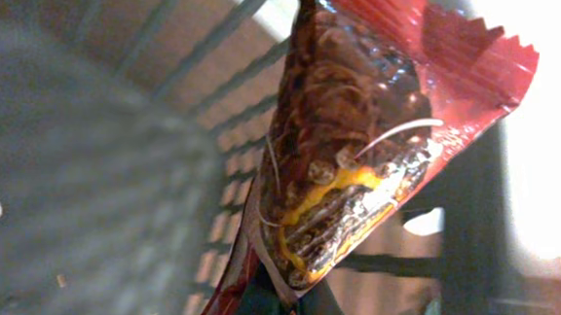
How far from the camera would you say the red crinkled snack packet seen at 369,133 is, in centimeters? Around 7.2 centimeters.
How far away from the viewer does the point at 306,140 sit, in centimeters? 7.6 centimeters or so.
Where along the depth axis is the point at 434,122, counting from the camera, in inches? 2.9 inches or so.
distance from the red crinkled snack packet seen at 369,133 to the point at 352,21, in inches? Approximately 1.1 inches.
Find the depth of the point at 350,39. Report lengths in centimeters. It's roughly 7.5 centimeters from the lens.
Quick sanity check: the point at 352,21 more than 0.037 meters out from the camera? Yes
